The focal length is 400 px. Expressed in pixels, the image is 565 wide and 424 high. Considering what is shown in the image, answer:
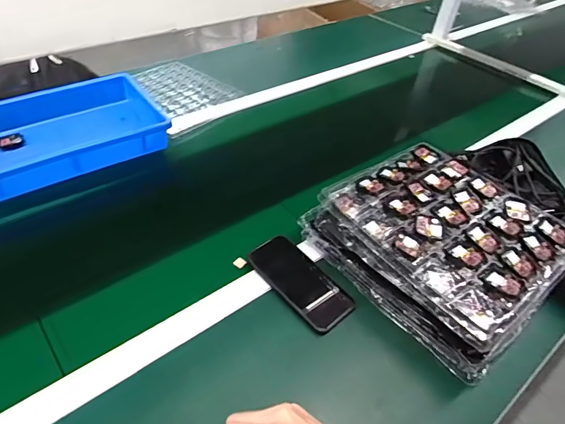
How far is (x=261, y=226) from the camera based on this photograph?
0.657 metres

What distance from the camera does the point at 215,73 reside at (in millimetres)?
1334

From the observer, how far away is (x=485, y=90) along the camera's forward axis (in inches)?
49.55

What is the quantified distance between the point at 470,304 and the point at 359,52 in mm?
1257

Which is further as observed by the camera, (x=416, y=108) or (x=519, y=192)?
(x=416, y=108)

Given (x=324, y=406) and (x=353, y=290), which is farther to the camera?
(x=353, y=290)

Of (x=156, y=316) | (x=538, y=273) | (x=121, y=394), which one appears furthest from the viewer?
(x=156, y=316)

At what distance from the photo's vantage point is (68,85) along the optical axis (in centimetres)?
81.9

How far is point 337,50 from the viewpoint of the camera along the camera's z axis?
1.531 metres

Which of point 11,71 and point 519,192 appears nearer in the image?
point 519,192

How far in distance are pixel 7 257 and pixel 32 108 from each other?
0.304m

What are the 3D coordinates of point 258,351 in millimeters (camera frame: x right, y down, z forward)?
(-31, 177, 506)

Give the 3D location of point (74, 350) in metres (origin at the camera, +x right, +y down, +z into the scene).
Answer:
(-0.290, 0.193, 0.542)

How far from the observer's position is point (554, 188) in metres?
0.638

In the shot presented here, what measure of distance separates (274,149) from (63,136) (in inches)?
29.63

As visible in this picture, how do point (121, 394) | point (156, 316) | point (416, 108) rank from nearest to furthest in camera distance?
point (121, 394), point (156, 316), point (416, 108)

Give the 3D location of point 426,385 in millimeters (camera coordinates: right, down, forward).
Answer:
(178, 214, 499)

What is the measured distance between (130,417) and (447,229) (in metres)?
0.468

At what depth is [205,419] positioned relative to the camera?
1.528 feet

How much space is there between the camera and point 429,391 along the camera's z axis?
19.55 inches

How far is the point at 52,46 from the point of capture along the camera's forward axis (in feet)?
2.910

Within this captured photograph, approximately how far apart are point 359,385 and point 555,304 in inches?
13.24

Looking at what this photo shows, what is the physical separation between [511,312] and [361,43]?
4.147ft
